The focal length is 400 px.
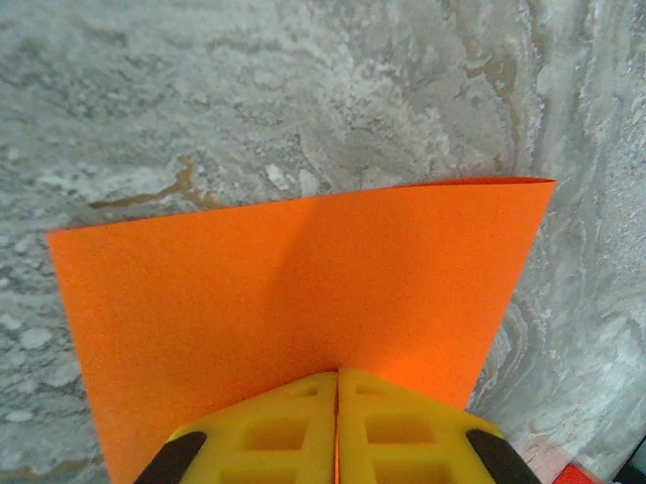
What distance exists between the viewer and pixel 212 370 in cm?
7.0

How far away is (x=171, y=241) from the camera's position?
5.6 cm

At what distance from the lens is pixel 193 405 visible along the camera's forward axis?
7.2cm

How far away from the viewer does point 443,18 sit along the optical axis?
64mm

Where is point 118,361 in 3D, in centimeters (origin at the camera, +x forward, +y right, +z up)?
(6.0, -3.2, -1.8)

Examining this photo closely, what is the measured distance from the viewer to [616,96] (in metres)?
0.10

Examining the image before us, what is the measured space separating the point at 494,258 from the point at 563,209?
3.4 cm

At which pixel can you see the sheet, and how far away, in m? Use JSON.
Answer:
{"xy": [303, 293], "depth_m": 0.073}

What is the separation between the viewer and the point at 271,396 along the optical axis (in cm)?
7.5

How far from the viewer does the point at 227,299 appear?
0.215 ft

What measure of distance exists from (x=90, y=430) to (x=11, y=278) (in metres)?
0.03

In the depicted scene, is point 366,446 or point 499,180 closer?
point 366,446

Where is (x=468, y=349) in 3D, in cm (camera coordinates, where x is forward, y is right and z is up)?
(11.3, 4.0, -3.1)

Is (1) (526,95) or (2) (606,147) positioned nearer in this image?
(1) (526,95)

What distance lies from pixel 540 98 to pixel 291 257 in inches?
2.60

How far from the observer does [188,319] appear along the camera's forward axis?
2.48 inches

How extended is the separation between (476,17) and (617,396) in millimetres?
306

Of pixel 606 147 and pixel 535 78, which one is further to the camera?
pixel 606 147
